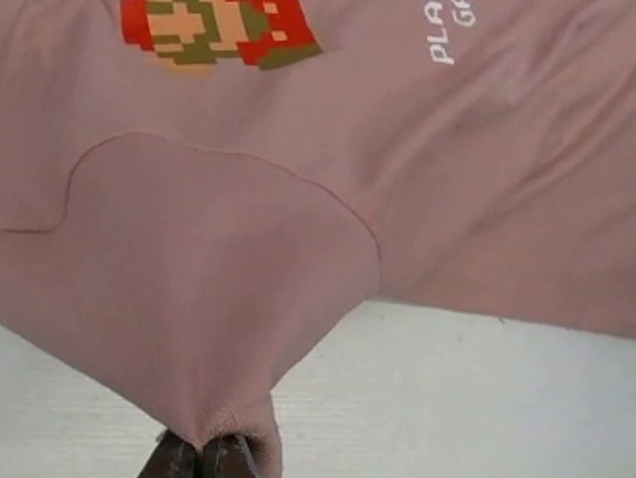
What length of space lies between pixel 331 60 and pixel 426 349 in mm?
179

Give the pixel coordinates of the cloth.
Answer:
[258,206]

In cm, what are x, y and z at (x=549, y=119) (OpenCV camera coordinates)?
(14.3, -7.4, 49.2)

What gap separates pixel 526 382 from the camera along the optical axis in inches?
19.45

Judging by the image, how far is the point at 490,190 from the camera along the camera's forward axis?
18.70 inches

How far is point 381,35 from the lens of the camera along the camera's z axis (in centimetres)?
44.5

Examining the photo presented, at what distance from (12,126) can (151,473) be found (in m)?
0.282

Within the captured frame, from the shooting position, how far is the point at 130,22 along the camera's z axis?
0.384m

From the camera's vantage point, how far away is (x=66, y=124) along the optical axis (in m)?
0.351

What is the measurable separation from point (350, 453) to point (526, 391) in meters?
0.128

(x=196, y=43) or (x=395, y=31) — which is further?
(x=395, y=31)

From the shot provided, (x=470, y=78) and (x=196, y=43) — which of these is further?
(x=470, y=78)

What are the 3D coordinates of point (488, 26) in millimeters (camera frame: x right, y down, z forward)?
(100, -126, 472)

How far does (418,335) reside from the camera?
0.462 meters

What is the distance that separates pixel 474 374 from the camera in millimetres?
479

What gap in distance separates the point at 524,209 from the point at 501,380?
10.8cm

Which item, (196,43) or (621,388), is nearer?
(196,43)

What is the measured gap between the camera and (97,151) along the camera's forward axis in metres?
0.345
